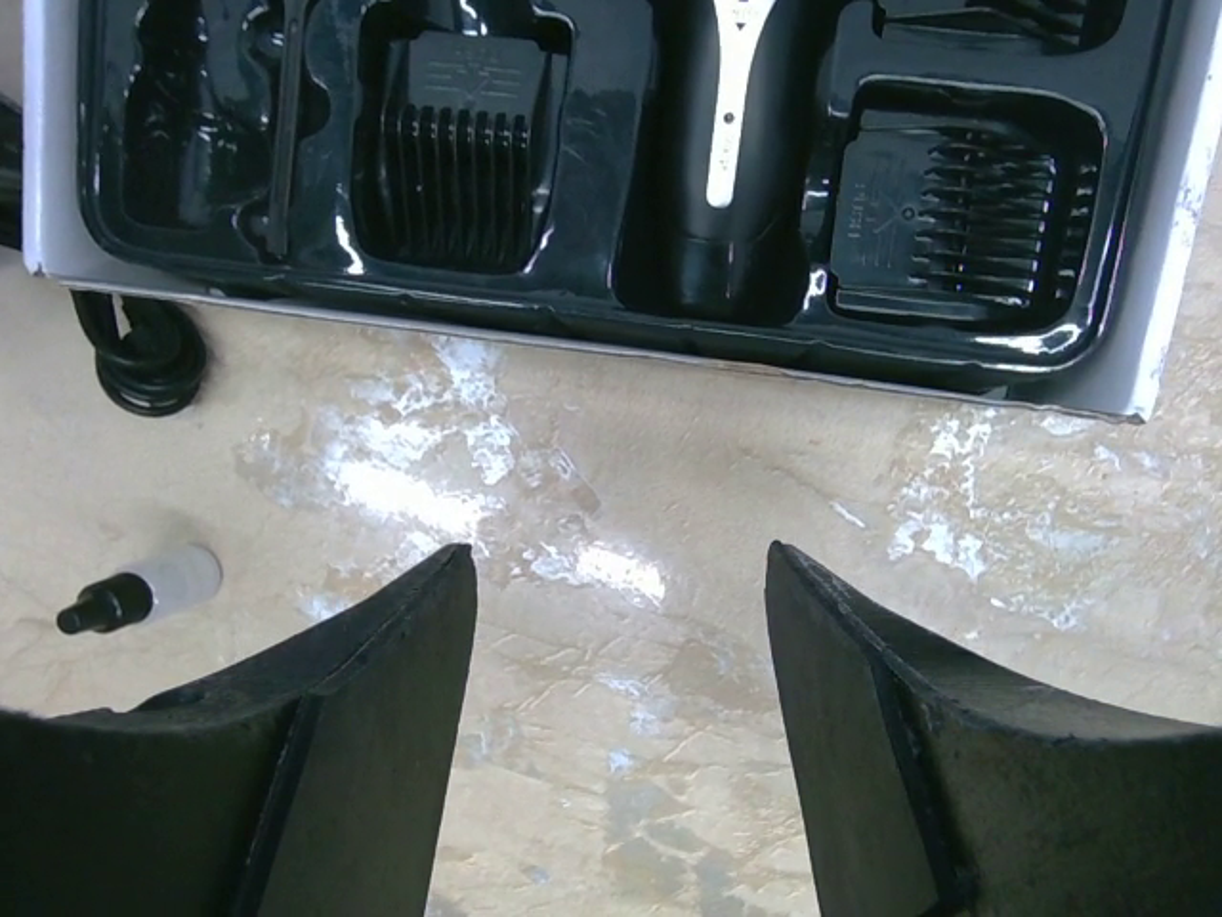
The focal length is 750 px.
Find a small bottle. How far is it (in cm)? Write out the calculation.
Location: (180, 577)
Opposite edges: (57, 623), (219, 565)
Size in pixels = √((219 - 57)² + (623 - 565)²) = 172 px
True size ≈ 5.4 cm
Distance from the camera = focal length · true size / size in pixels = 750 · 5.4 / 172 = 23.5 cm
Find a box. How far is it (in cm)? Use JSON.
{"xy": [1114, 383], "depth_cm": 16.5}
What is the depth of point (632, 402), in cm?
23.7
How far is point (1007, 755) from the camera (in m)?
0.056
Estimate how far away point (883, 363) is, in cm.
17.3
